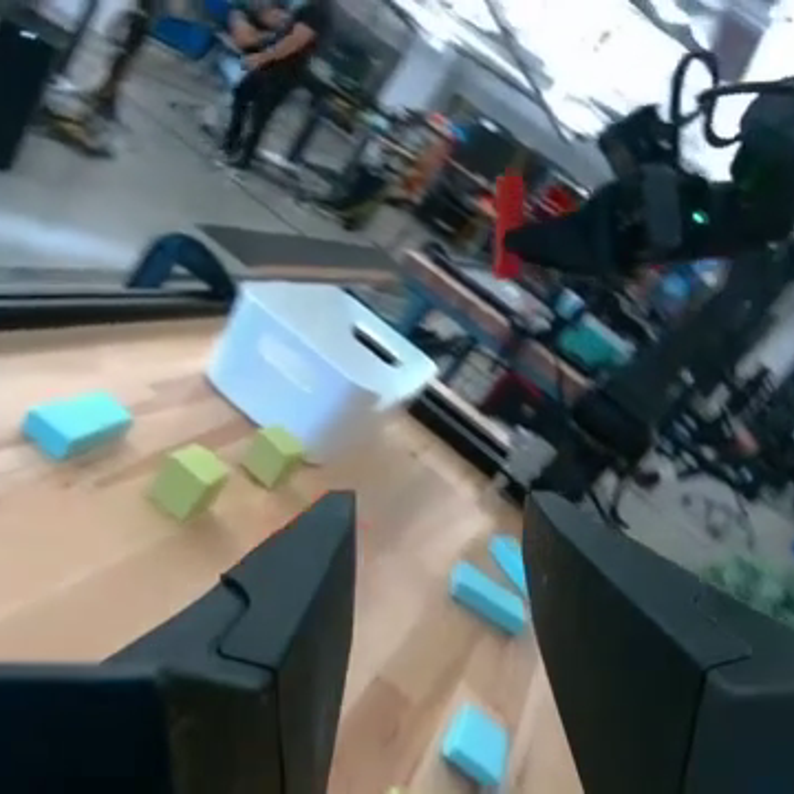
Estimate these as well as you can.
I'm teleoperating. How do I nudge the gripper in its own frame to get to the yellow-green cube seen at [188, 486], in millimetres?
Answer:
121 to the left; 123 down; 260 forward
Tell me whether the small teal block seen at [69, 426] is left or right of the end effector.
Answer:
left
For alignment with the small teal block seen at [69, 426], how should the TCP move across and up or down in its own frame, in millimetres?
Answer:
183 to the left; 88 down
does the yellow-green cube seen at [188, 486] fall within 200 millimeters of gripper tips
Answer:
no
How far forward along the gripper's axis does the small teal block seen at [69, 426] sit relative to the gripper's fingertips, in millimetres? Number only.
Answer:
262
